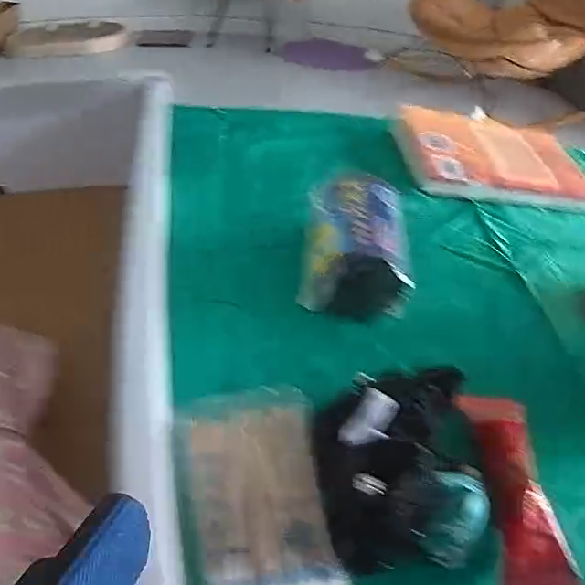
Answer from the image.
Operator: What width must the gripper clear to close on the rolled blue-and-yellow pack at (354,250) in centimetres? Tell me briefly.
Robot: 7.0 centimetres, roughly.
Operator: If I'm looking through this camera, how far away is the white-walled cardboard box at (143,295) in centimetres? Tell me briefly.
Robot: Looks like 21.3 centimetres.
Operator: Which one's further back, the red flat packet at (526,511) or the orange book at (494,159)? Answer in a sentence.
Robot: The orange book is further.
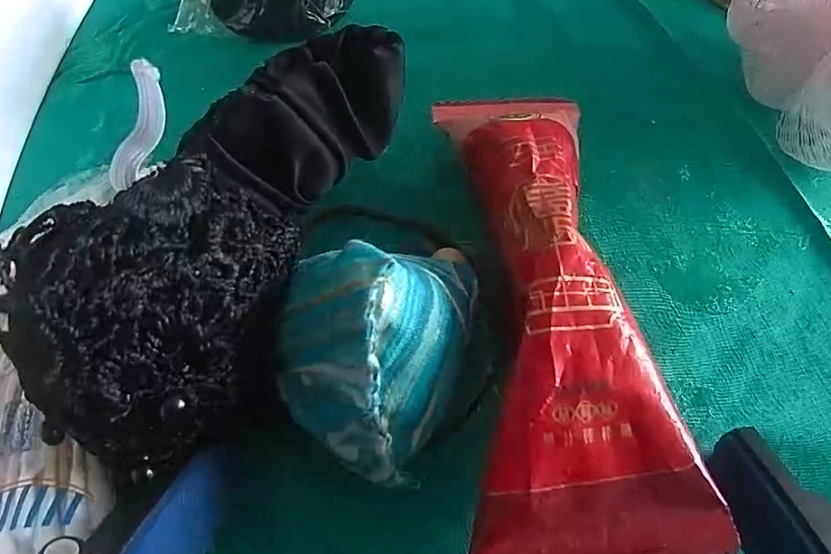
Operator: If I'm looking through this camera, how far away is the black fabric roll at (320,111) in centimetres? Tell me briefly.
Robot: Looks like 11.7 centimetres.
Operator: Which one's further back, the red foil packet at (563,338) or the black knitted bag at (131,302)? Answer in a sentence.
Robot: The red foil packet is further.
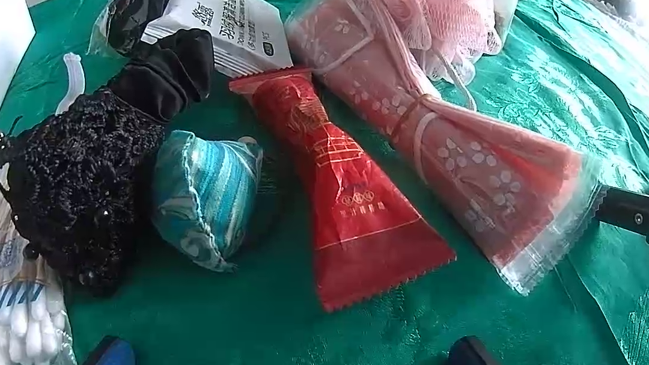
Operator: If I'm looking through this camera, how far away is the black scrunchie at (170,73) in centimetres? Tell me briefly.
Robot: Looks like 13.4 centimetres.
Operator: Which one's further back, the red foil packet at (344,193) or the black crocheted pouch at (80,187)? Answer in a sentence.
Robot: The red foil packet is further.
